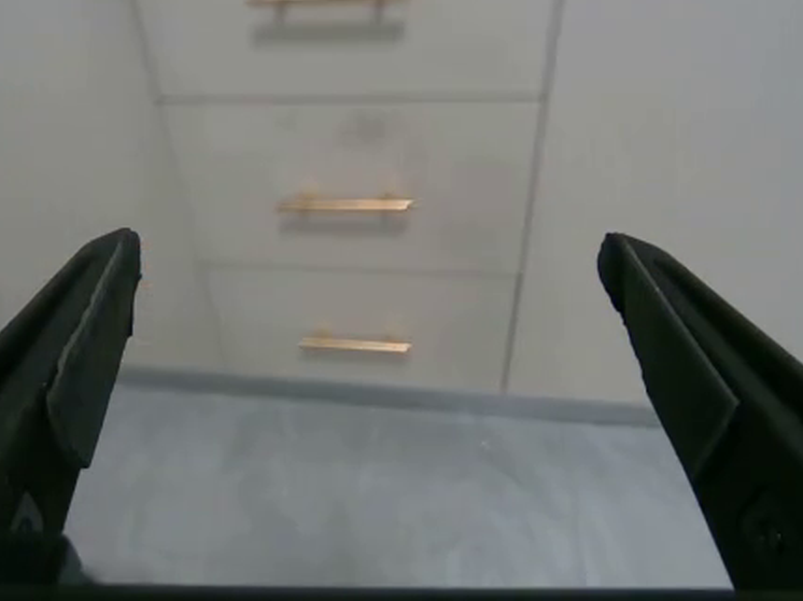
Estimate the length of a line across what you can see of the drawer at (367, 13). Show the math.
Actual size ~ 41.3 cm
Opposite edges: (140, 13), (548, 13)
Size in pixels = 548 - 140 = 408 px
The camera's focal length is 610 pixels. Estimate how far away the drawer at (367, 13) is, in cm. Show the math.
Depth = focal length * actual size / size in pixels = 610 * 41.3 / 408 = 61.7 cm
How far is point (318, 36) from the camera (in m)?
0.63
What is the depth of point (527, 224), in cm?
75.6
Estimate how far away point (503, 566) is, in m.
0.82
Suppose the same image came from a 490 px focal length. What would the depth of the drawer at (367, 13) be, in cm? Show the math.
Depth = focal length * actual size / size in pixels = 490 * 41.3 / 408 = 49.6 cm
